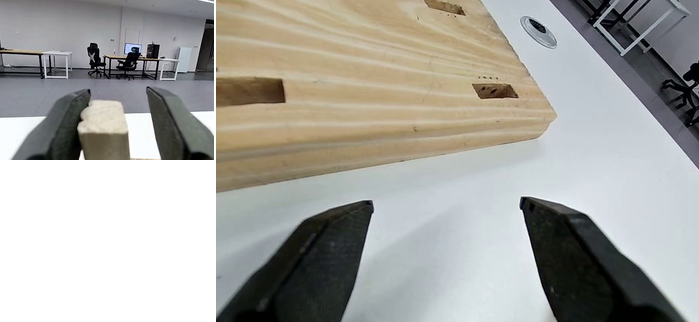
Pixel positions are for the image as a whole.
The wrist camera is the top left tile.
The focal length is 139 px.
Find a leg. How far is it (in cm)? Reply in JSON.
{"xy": [104, 153], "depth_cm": 7.3}
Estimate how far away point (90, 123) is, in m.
0.073
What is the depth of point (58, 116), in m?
0.063
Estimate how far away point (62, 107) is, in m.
0.069
